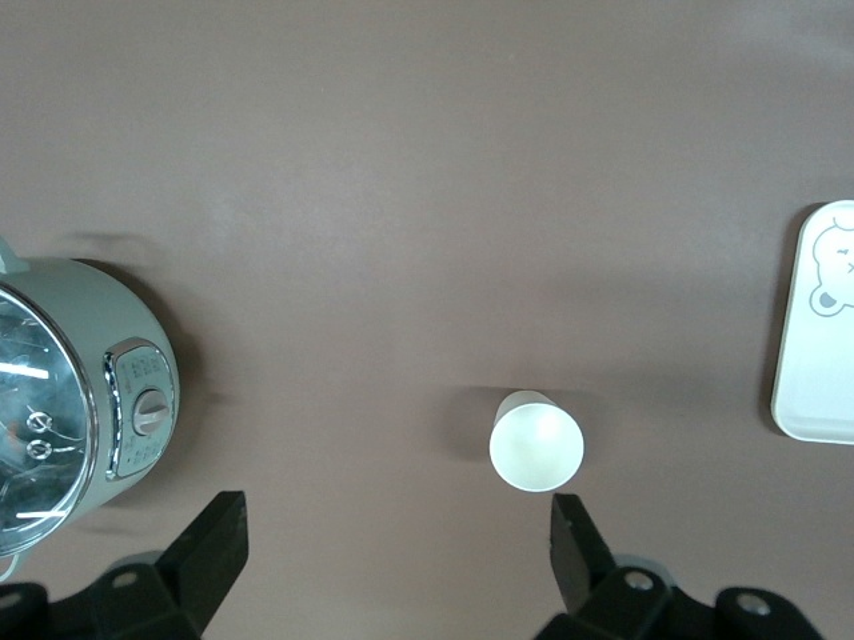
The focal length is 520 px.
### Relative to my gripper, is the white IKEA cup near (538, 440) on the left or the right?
right

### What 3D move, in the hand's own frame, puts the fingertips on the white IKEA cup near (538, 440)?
98 millimetres to the right, then 55 millimetres down, then 256 millimetres forward

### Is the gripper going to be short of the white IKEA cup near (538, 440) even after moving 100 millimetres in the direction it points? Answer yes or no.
Yes

